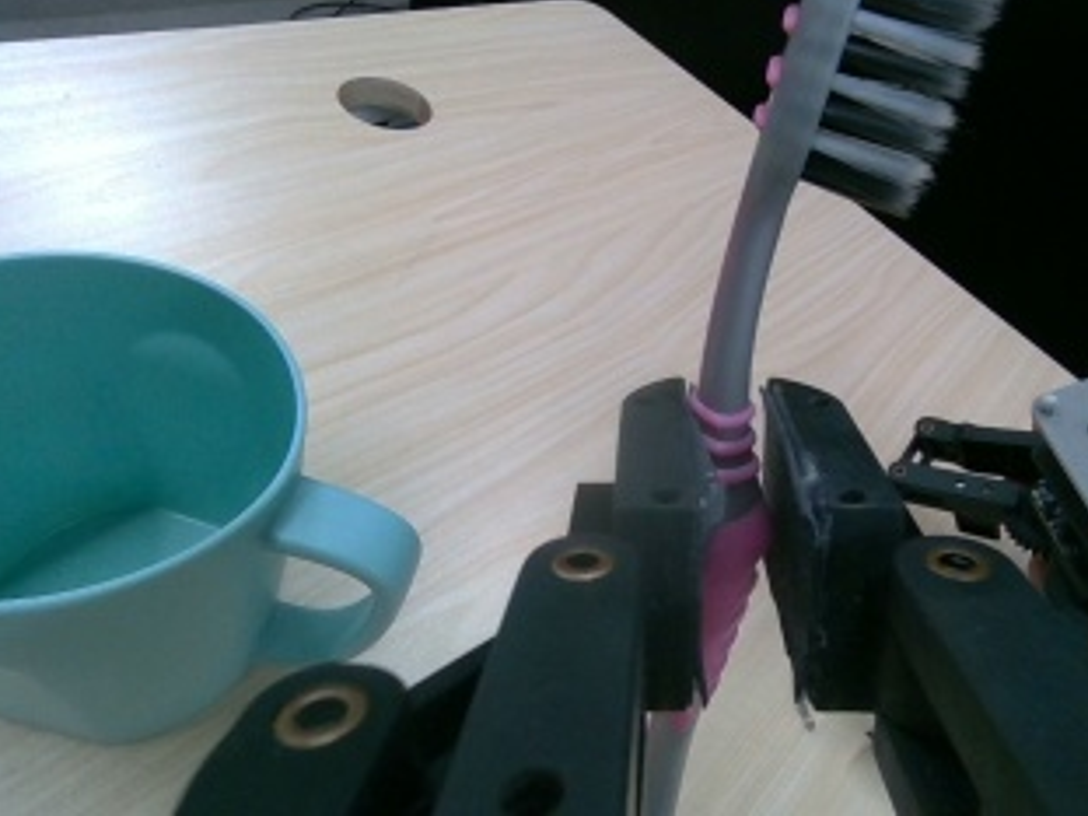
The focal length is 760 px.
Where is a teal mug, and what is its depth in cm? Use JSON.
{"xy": [120, 506], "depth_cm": 22.2}
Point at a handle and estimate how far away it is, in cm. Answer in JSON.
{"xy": [337, 527], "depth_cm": 16.0}
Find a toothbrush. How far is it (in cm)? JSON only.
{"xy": [869, 75], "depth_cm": 8.1}
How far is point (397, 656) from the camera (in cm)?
23.5
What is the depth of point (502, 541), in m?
0.273
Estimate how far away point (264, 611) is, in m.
0.191
